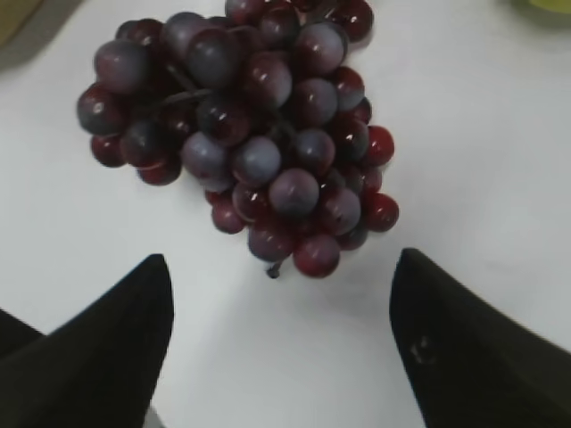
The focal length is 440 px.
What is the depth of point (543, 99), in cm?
20.5
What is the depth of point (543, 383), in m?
0.063
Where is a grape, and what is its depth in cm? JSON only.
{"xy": [260, 134], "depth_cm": 14.8}
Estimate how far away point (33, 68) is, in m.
0.210
